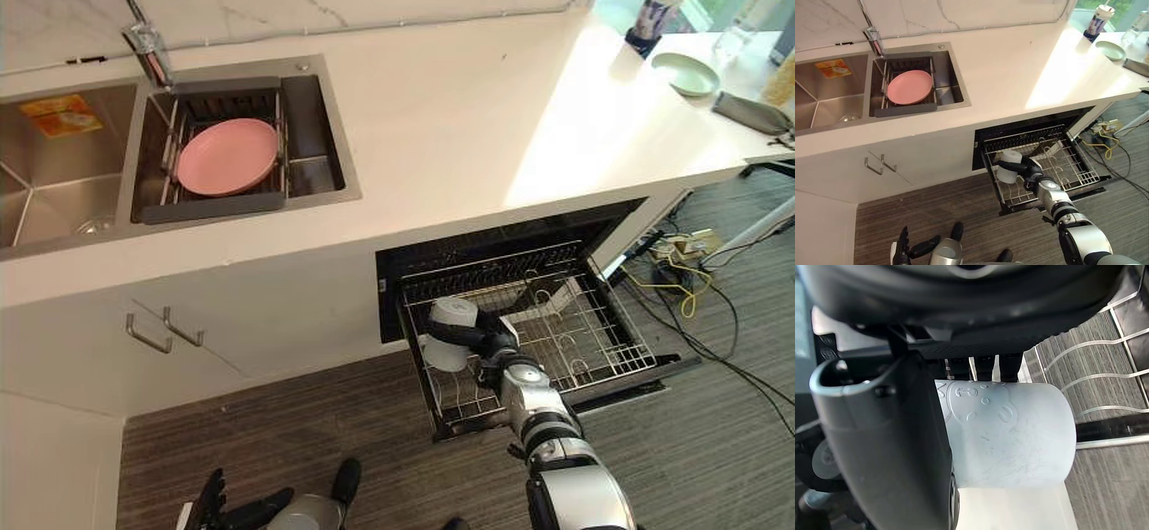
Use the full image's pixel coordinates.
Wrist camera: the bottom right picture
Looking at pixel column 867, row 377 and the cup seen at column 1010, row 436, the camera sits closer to pixel column 867, row 377.
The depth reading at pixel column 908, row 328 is 2.0 inches.
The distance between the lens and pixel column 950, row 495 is 2.8 inches.
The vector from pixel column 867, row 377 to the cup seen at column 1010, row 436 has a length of 2.6 inches.
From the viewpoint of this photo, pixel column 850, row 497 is 7.0 inches away.
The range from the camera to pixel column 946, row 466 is 2.6 inches.
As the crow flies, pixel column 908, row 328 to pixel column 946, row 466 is 2.0 inches.
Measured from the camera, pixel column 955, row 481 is 3.1 inches away.
